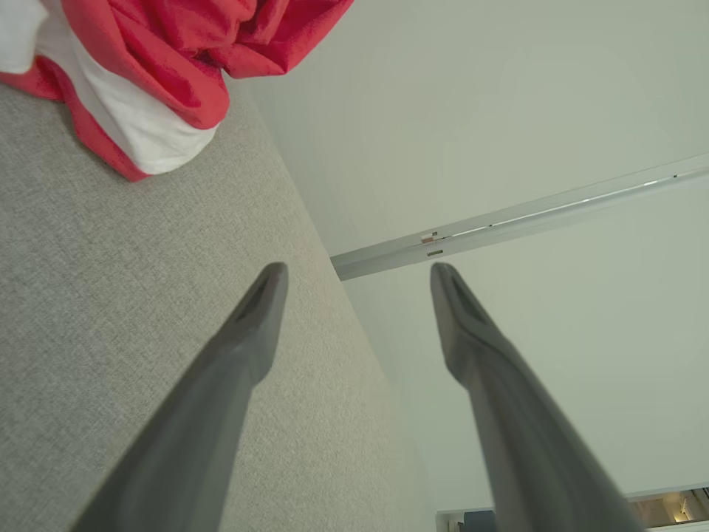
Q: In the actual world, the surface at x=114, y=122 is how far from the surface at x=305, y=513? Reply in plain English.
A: Approximately 11.9 inches.
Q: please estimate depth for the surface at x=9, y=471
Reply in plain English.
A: It's about 4.9 inches away.
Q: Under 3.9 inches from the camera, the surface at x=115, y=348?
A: No.
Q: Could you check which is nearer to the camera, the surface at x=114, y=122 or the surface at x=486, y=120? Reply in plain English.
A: The surface at x=114, y=122 is nearer.
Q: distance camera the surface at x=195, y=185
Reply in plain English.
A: 9.7 inches from the camera.
